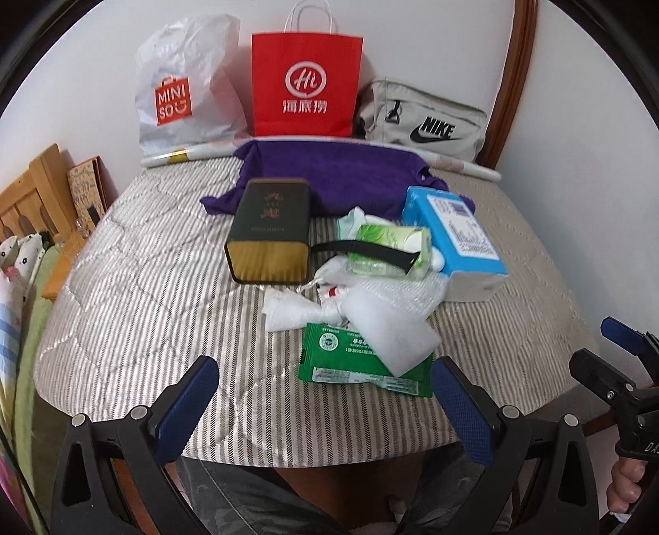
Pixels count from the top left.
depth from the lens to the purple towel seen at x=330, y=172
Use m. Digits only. 0.423
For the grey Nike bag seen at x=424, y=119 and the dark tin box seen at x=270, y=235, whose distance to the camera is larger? grey Nike bag
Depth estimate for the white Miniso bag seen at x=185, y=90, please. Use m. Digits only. 0.322
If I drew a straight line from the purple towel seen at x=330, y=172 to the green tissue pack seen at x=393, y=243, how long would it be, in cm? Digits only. 24.9
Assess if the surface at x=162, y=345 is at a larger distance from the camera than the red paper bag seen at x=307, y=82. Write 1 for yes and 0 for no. 0
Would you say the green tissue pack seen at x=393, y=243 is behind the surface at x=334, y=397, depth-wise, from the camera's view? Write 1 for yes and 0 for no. 1
